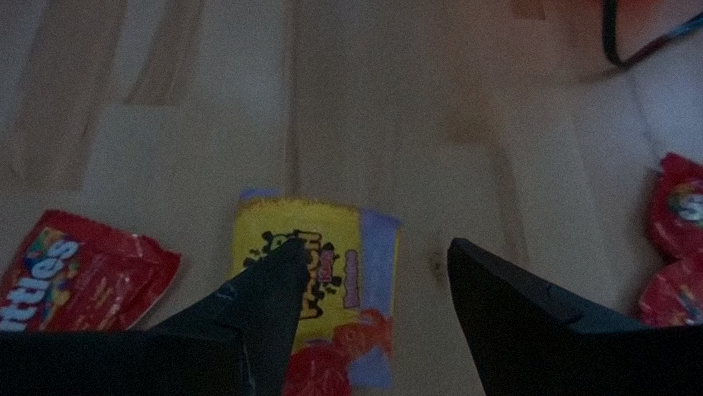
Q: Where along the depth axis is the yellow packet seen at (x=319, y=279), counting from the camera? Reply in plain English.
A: The depth of the yellow packet seen at (x=319, y=279) is 15.5 centimeters.
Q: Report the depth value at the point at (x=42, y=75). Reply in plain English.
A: The range from the camera to the point at (x=42, y=75) is 18.7 centimeters.
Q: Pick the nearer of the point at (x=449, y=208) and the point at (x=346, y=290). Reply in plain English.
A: Weighing the point at (x=449, y=208) against the point at (x=346, y=290) for camera distance, the nearer is the point at (x=346, y=290).
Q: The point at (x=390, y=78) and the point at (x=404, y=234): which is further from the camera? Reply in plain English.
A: From the camera's viewpoint, the farther of the point at (x=390, y=78) and the point at (x=404, y=234) is the point at (x=390, y=78).
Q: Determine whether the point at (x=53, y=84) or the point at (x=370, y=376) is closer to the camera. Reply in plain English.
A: Of the point at (x=53, y=84) and the point at (x=370, y=376), the lower depth value goes to the point at (x=370, y=376).
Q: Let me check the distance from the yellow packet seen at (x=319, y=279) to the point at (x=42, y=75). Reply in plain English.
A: Measured point to point, the yellow packet seen at (x=319, y=279) and the point at (x=42, y=75) are 18.2 centimeters apart.
